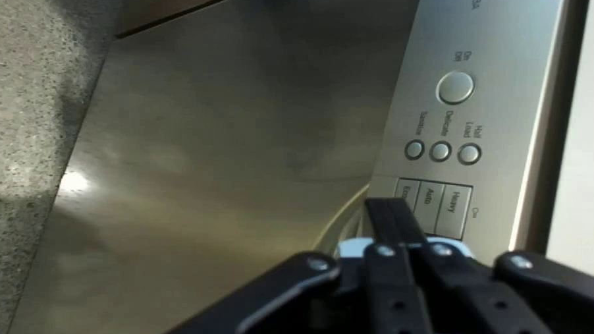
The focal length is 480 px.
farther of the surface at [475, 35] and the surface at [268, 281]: The surface at [475, 35]
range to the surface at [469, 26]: 29.8 cm
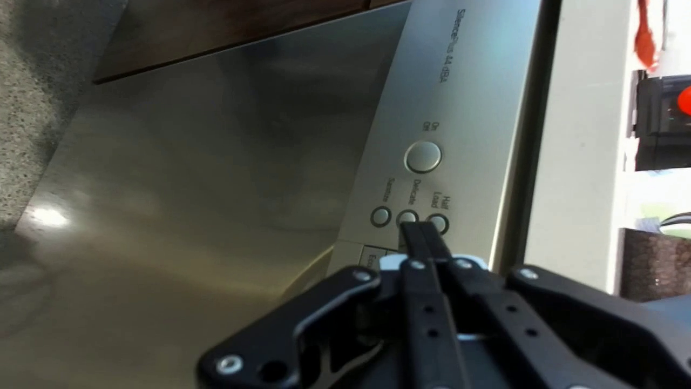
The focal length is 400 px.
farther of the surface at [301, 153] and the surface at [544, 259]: The surface at [301, 153]
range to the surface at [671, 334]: 9.4 cm
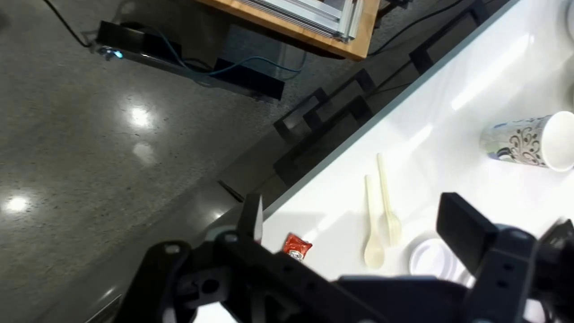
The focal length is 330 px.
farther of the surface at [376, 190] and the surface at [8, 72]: The surface at [8, 72]
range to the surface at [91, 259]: 114.3 cm
